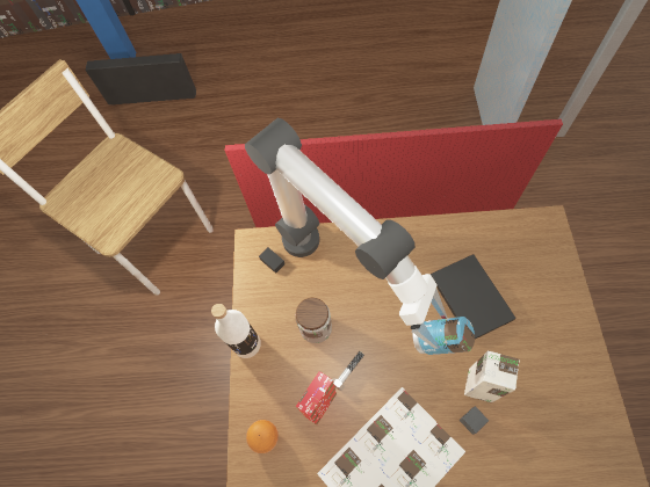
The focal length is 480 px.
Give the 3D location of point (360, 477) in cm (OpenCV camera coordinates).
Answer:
(8.5, 56.2, 115.0)

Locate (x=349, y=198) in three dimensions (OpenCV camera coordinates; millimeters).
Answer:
(51, -92, 994)

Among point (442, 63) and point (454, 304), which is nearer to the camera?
point (454, 304)

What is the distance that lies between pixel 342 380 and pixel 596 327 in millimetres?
687

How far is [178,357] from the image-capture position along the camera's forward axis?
80.90 inches

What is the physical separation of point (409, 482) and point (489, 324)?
0.45 meters

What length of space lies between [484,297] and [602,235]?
122.2 centimetres

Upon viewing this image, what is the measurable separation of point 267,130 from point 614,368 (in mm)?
1743

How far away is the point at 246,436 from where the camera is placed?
115.8 centimetres

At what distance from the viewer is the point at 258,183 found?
1626 millimetres

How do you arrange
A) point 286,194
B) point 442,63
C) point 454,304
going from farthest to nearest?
1. point 442,63
2. point 454,304
3. point 286,194

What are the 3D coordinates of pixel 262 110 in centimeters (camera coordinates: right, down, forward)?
(-33.8, -72.3, 262.3)

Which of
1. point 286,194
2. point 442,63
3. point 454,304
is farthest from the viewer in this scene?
point 442,63

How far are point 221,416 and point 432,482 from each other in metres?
1.06

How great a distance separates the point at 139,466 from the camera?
1875mm

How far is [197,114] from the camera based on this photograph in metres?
2.64

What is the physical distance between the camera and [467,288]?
4.331 ft

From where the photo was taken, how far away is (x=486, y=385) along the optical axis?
1.06m

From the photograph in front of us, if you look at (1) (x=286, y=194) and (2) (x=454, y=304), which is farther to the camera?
(2) (x=454, y=304)

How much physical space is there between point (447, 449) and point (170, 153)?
2014mm

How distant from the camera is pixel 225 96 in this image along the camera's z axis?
2682mm

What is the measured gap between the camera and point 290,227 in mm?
1294
